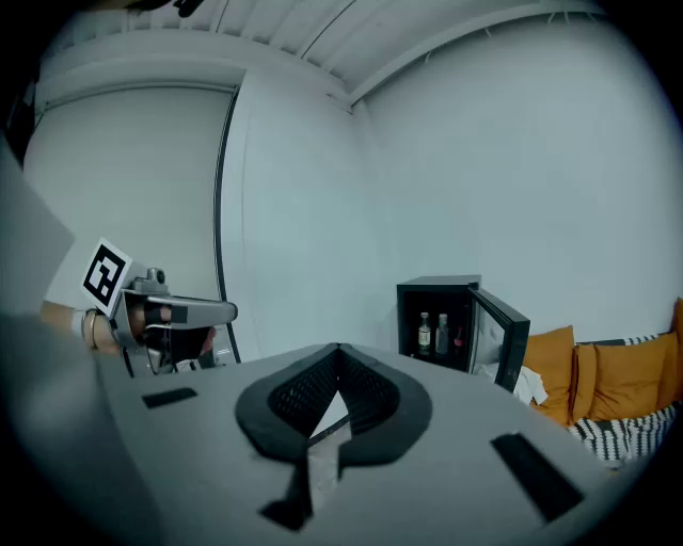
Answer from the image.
Operator: Let me know the depth of pixel <231, 182>.
A) 61.2 centimetres
B) 43.6 centimetres
C) 85.9 centimetres
D) 120.6 centimetres
Robot: A
Operator: does pixel <280, 315> exceed 100 centimetres in distance from the camera
A) No
B) Yes
Robot: A
Operator: How far does pixel <324, 272> sit from pixel <381, 180>?
A) 83.3 centimetres
B) 141.9 centimetres
C) 241.5 centimetres
Robot: A
